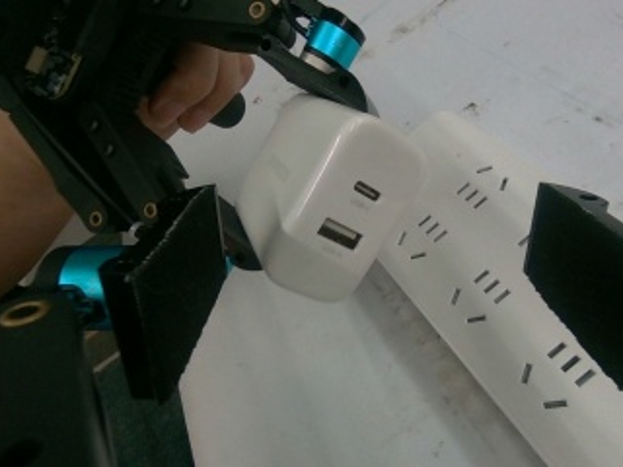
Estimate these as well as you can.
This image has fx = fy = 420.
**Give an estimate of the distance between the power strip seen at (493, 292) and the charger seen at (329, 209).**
9.7 centimeters.

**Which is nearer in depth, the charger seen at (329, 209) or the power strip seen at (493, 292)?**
The charger.

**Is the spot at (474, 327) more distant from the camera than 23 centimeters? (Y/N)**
N.

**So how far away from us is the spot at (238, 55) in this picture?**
20.8 centimeters.

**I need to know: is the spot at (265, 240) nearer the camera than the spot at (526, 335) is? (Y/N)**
Y.

